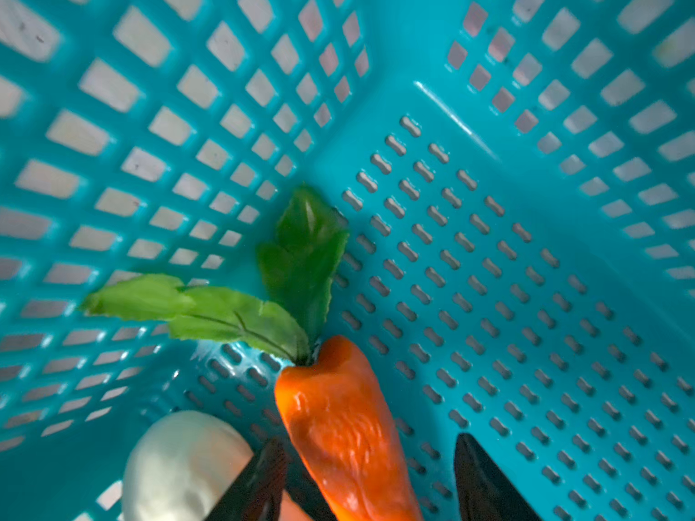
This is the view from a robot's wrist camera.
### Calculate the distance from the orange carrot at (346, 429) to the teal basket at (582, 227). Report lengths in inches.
4.5 in

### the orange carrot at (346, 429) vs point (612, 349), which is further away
Point (612, 349)

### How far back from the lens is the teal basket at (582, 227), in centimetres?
11.6 cm

